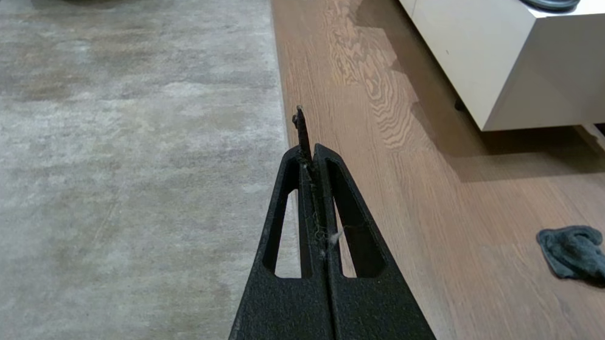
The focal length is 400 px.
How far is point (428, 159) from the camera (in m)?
1.04
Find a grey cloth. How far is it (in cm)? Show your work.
Position in the image: (570, 243)
Edge pixels: (581, 279), (590, 227)
Size in pixels = √((590 − 581)² + (279 − 227)²) = 53 px
Physical size ≈ 11.2 cm
Depth = focal length × physical size / size in pixels = 400 × 11.2 / 53 = 84.5 cm
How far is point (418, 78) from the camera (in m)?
1.28
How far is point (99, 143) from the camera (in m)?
1.09
